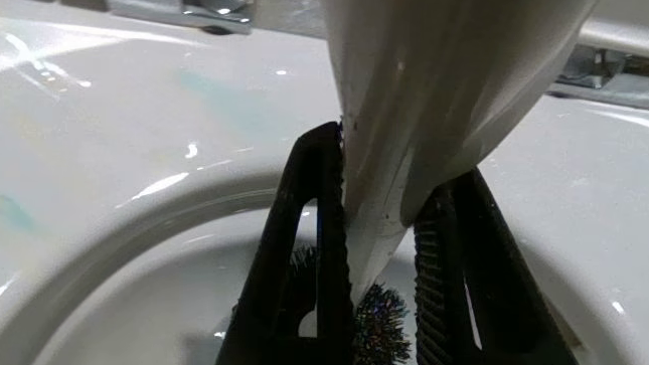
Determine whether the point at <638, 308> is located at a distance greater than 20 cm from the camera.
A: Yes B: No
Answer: A: Yes
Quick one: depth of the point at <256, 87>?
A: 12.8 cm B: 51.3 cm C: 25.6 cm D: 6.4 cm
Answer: C: 25.6 cm
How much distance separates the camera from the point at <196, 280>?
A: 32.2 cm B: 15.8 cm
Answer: A: 32.2 cm
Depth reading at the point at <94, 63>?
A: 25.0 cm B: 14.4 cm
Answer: A: 25.0 cm
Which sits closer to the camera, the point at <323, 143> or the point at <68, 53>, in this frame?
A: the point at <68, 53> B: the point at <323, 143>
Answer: B: the point at <323, 143>
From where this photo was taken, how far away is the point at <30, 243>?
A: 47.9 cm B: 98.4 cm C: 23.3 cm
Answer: C: 23.3 cm
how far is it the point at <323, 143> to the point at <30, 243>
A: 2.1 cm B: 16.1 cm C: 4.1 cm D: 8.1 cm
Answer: B: 16.1 cm
